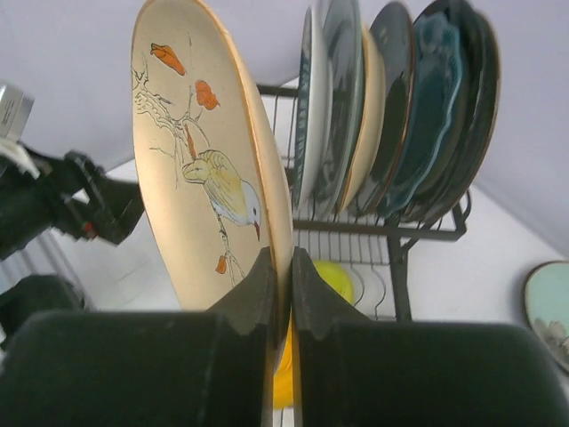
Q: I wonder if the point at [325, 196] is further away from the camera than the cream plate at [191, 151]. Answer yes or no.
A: yes
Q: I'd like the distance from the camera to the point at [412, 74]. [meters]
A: about 0.267 m
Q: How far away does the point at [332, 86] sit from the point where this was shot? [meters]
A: about 0.283 m
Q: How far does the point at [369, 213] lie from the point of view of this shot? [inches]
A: about 13.5 in
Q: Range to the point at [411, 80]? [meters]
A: about 0.268 m
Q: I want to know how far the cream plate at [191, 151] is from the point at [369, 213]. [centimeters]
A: about 20.0 cm
